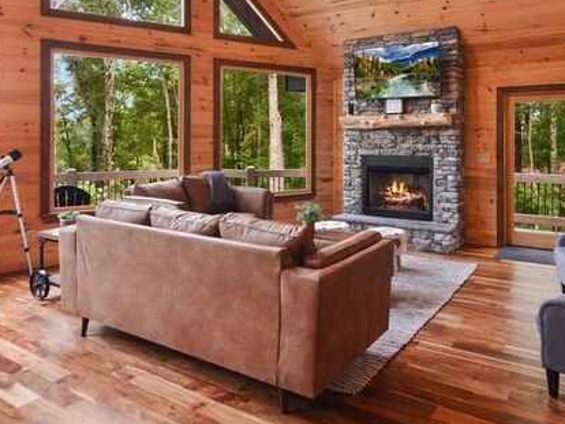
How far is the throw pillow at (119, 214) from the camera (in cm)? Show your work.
Edge pixels: (95, 207), (149, 215)
Real span ≈ 37.3 cm
Span in pixels = √((149 − 95)² + (215 − 207)²) = 55 px
Focal length ≈ 450 px
Depth = focal length × real span / span in pixels = 450 × 37.3 / 55 = 305.2 cm
